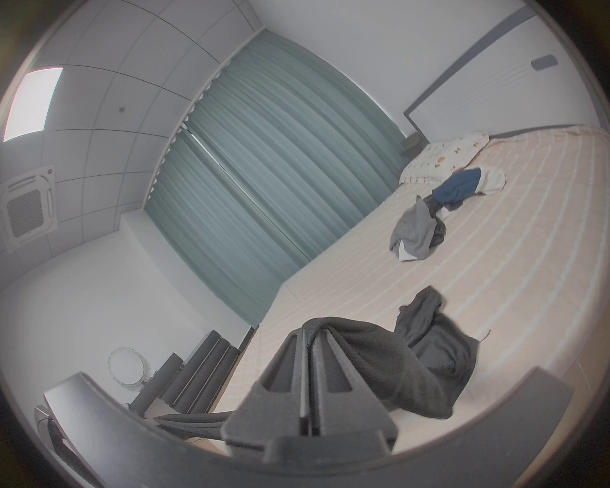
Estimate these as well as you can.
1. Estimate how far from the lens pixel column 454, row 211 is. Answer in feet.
Roughly 1.6 ft
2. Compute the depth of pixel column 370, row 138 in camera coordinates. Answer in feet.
Roughly 4.6 ft
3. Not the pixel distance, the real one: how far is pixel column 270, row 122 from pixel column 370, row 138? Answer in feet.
Roughly 3.4 ft
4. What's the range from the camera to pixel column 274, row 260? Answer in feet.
Roughly 6.5 ft
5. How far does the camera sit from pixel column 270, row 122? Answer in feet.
Roughly 4.8 ft
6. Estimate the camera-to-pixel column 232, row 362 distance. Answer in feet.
Roughly 6.2 ft
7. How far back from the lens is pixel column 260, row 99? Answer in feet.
Roughly 4.6 ft
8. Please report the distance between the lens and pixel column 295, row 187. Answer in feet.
Roughly 5.5 ft
